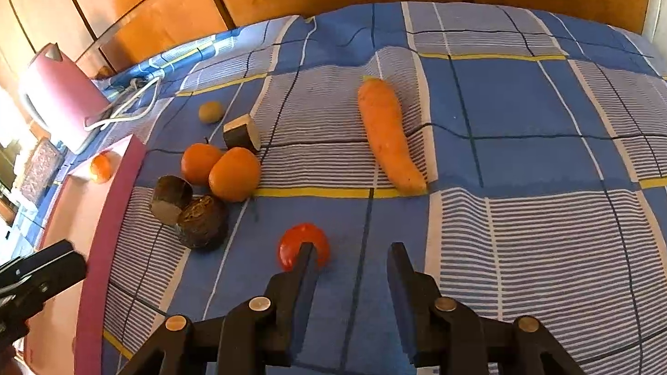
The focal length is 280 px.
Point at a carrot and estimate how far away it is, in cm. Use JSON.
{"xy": [379, 106], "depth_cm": 19.8}
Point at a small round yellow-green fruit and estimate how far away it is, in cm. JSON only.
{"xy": [211, 112], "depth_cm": 27.4}
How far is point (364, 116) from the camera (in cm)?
20.6
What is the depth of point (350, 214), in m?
0.18
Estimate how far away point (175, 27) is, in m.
0.41
